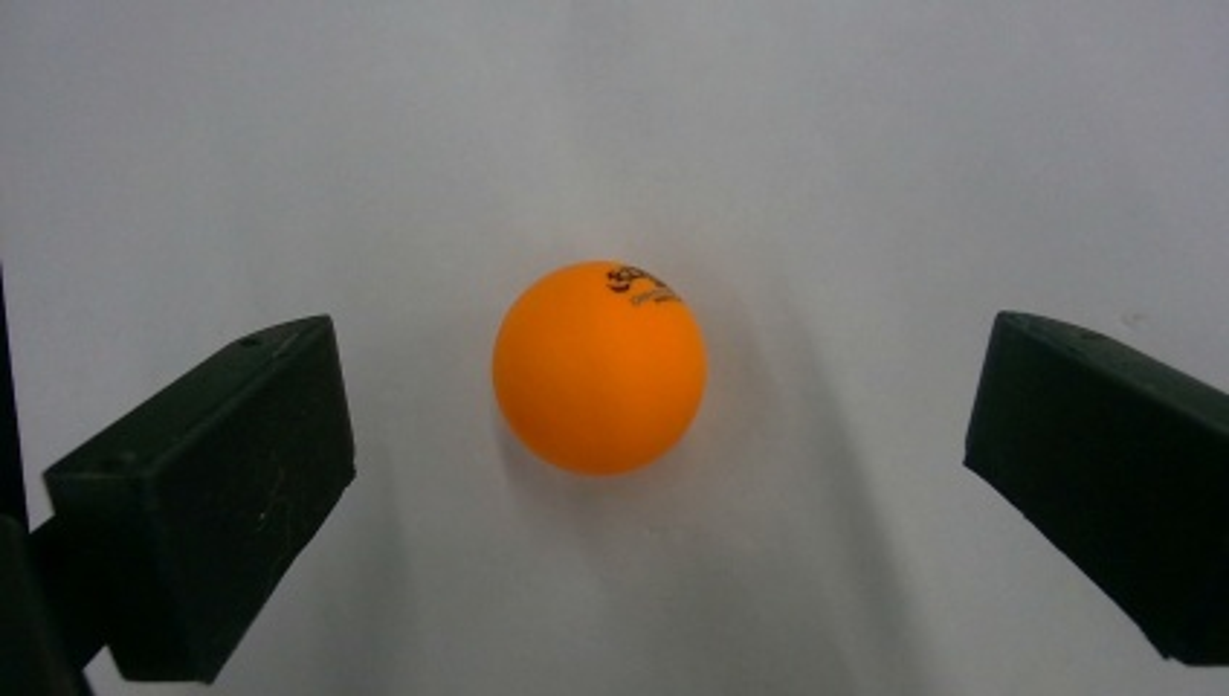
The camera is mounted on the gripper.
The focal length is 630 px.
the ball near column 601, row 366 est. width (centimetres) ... 3.8
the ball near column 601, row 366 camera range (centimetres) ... 10.4
